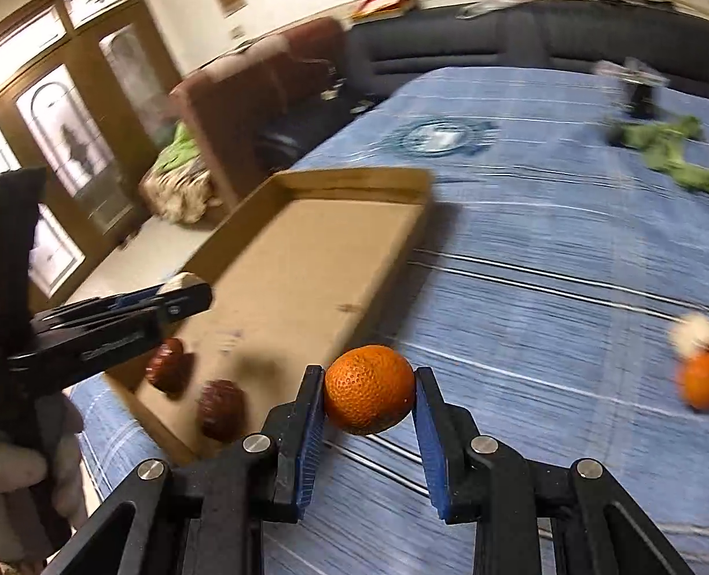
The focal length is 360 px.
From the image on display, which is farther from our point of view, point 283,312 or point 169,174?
point 169,174

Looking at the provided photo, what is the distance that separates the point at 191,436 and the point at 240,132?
4.955 feet

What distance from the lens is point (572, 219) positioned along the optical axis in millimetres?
257

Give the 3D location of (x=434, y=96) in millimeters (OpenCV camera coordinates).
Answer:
(136, -327, 536)

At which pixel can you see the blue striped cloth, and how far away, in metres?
(544,289), 0.225 metres

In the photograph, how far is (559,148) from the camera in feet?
1.095

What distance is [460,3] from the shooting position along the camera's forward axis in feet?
3.796

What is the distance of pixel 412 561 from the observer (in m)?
0.137

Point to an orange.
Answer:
(369, 388)

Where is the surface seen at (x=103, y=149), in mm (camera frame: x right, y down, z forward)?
(-2279, -1229, 2444)

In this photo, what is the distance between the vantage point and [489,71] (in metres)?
0.559

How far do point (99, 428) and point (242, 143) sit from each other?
1.484 meters

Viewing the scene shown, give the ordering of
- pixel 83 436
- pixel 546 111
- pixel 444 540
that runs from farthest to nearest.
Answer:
pixel 546 111 → pixel 83 436 → pixel 444 540

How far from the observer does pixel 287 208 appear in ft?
1.336

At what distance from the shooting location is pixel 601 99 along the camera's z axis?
0.391 metres

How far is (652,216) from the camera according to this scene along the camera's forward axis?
226 millimetres

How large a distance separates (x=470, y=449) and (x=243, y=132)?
5.419ft

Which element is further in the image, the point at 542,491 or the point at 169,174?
the point at 169,174

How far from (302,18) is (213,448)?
231.3 centimetres
